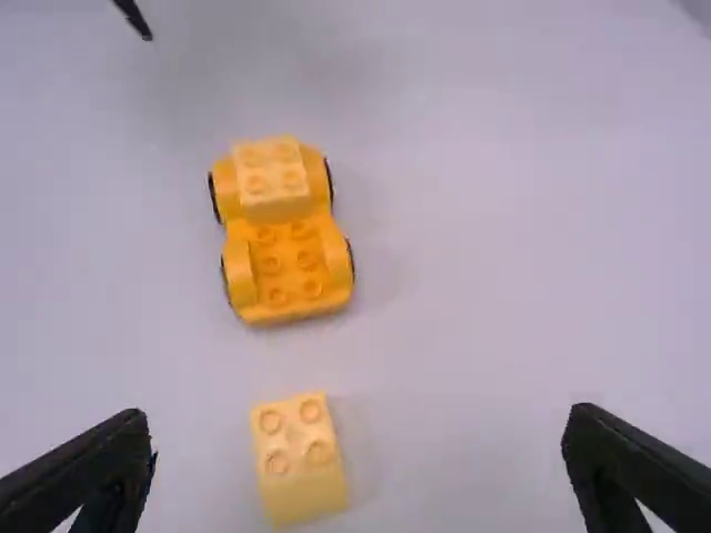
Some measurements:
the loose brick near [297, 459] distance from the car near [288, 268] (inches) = 3.2
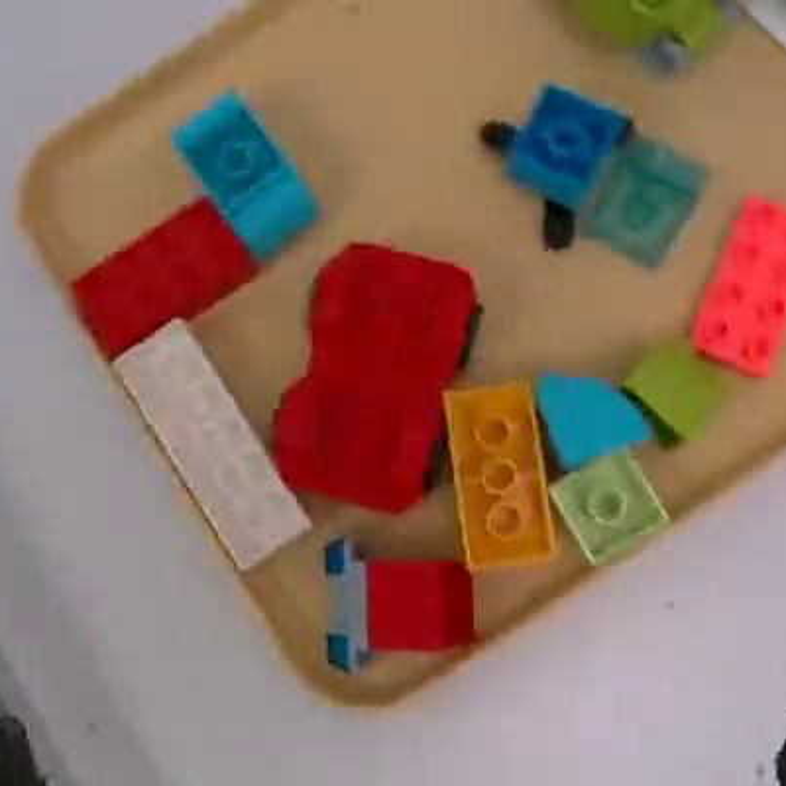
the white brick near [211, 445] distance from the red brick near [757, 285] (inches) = 8.5
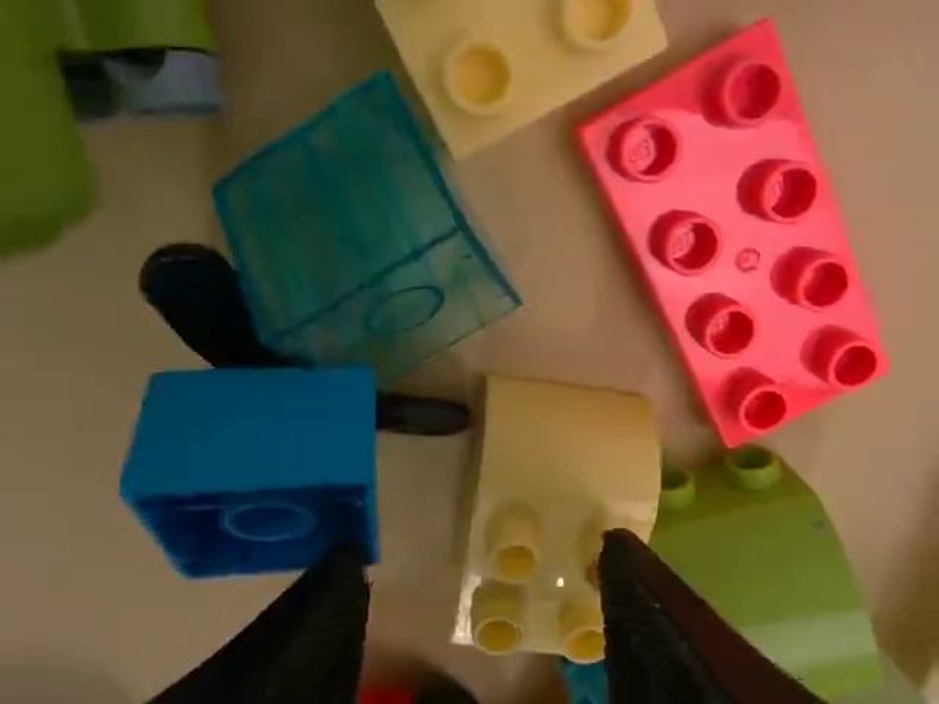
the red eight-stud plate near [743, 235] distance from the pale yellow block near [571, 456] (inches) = 1.8
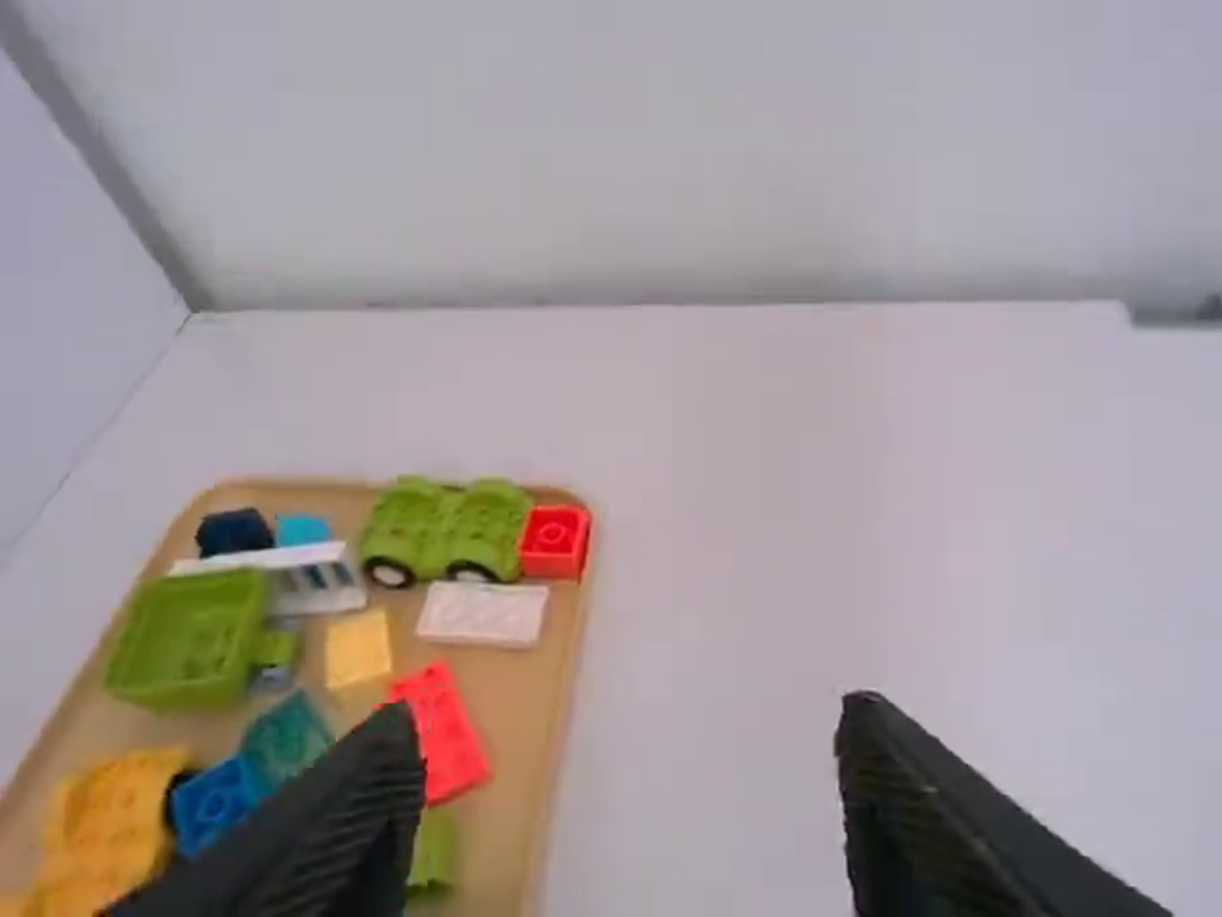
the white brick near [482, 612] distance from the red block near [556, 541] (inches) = 2.1
